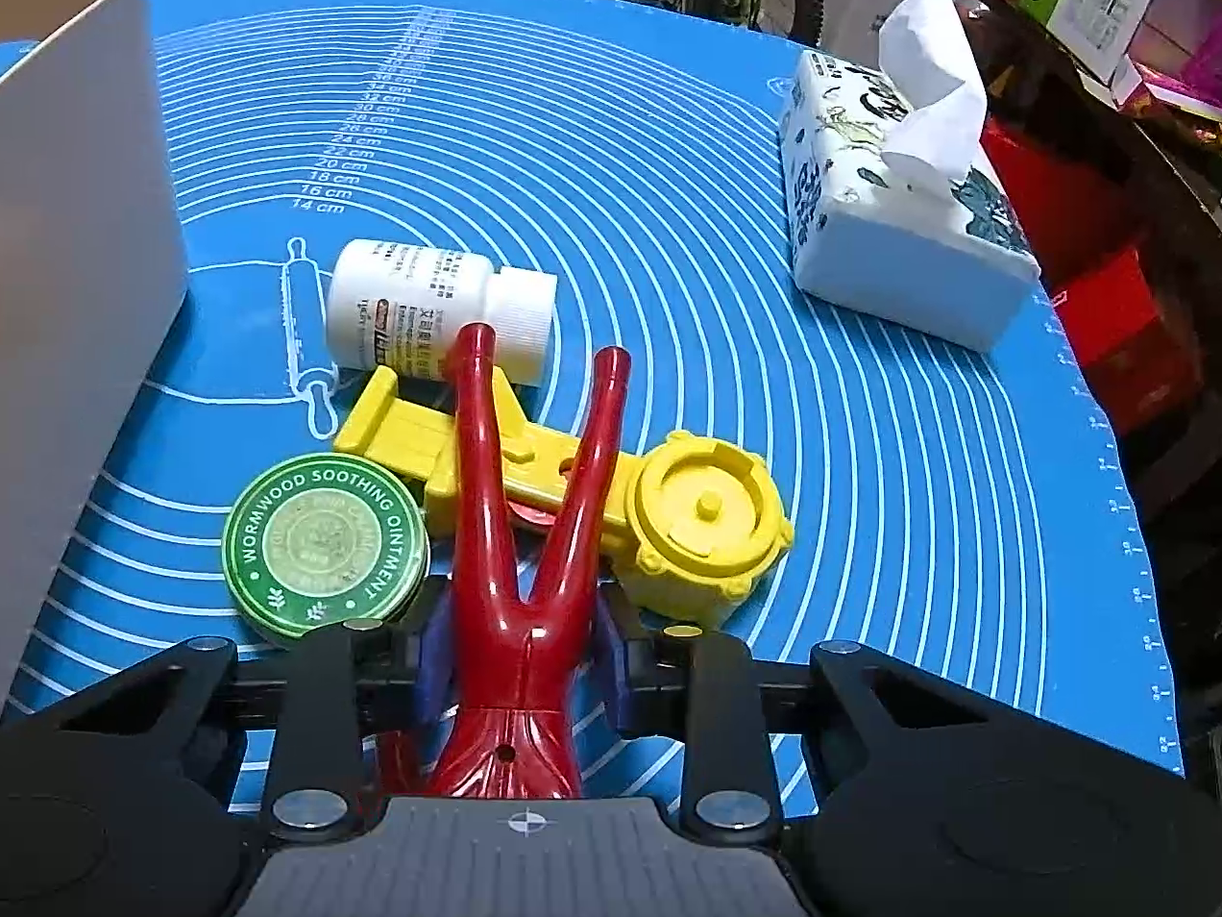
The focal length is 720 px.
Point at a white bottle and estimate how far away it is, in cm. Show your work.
Pixel: (400, 305)
Edge pixels: (328, 298), (549, 331)
Span in pixels = √((549 − 328)² + (331 − 298)²) = 223 px
Actual span ≈ 6.1 cm
Depth = focal length × actual span / span in pixels = 720 × 6.1 / 223 = 19.7 cm
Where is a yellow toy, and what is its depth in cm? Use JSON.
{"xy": [694, 526], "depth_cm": 17.0}
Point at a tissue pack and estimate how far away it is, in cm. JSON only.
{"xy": [940, 265], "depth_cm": 22.5}
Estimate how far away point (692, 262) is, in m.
0.262
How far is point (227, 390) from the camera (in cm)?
20.5
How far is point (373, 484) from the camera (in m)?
0.170
